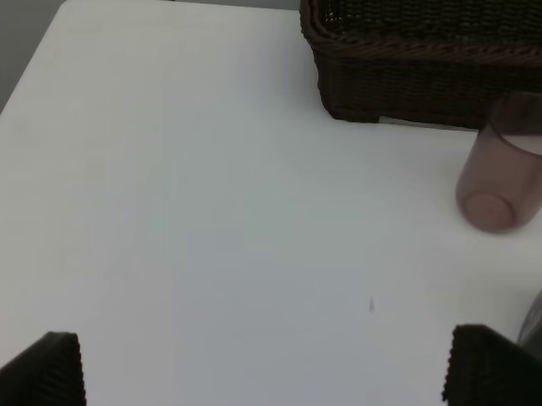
Prompt: Work out how far left or right the cup at 499,184 is from the claw. Tell me briefly.
Response: Approximately 18 cm right.

Prompt: If I want the fingers aimed exactly at the dark basket at 410,52, how do I shift them without going forward? Answer in a sentence.
Response: The move is 13 cm right and 1 cm up.

Prompt: Looking down the gripper's axis, how far ahead of the tips is the cup at 499,184? Tell me briefly.
Response: Approximately 29 cm.

Prompt: Along the approach axis only, how far from the fingertips to the dark basket at 410,52? Tell me briefly.
Response: 36 cm forward.

